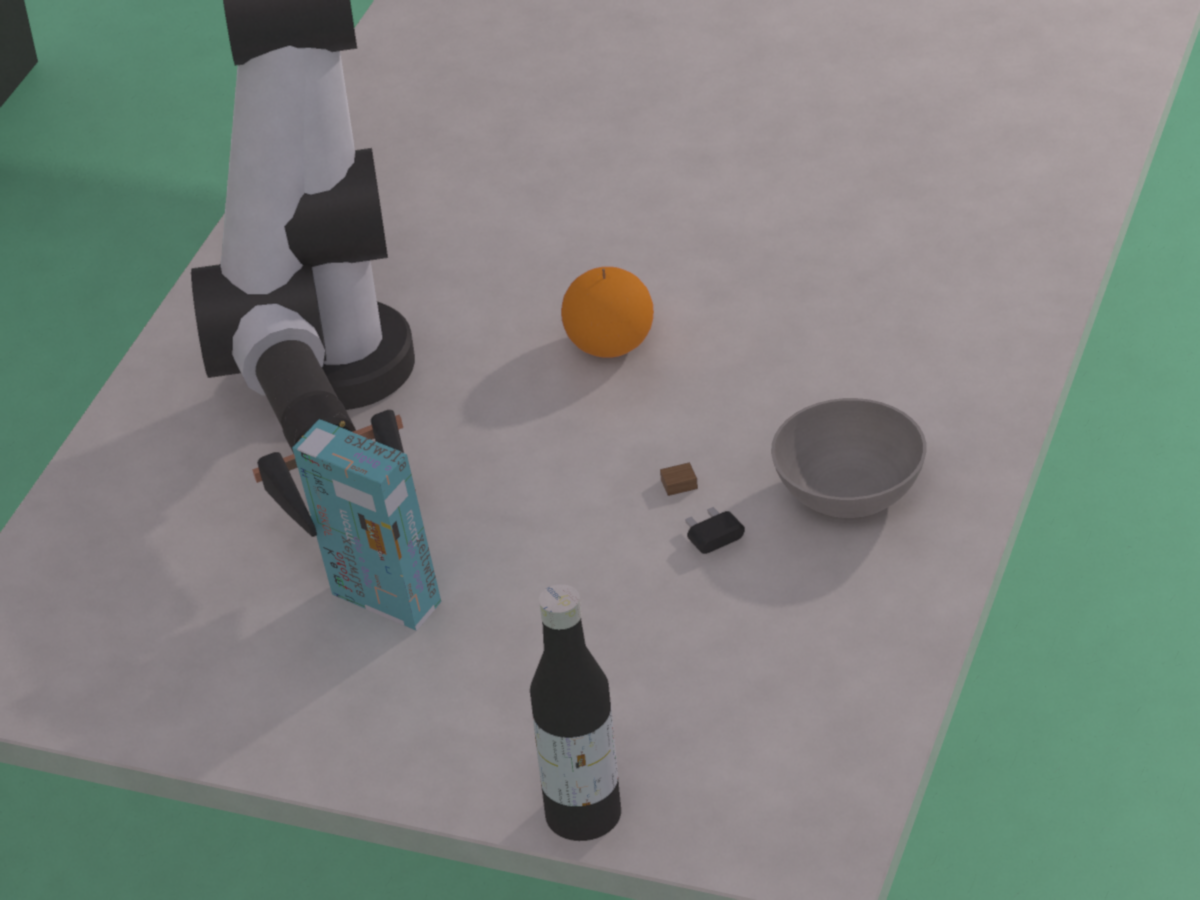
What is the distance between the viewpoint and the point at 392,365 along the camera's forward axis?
286.2 centimetres

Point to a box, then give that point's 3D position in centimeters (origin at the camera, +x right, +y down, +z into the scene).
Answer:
(368, 523), at (-18.8, 6.0, 257.1)

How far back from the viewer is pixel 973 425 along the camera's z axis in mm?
2791

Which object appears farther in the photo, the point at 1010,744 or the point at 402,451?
the point at 1010,744

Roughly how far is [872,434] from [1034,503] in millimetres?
1235

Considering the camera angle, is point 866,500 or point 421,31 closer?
point 866,500

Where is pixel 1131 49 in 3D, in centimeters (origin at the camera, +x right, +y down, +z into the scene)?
(53.8, -40.5, 321.1)

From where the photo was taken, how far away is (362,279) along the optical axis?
2.822m

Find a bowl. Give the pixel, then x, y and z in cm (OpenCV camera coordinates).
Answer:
(849, 456), at (21.7, 0.6, 276.0)

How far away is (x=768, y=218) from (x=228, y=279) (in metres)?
0.559

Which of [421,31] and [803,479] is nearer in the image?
[803,479]

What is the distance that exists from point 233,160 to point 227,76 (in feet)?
6.882

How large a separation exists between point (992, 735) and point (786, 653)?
43.97 inches

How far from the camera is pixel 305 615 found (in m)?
2.669

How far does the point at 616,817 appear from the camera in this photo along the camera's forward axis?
8.072 feet

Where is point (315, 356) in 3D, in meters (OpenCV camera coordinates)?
(-0.247, -0.081, 2.753)

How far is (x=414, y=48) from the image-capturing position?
330.8 centimetres

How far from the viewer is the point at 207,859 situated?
3600 mm

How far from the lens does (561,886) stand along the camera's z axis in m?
3.531
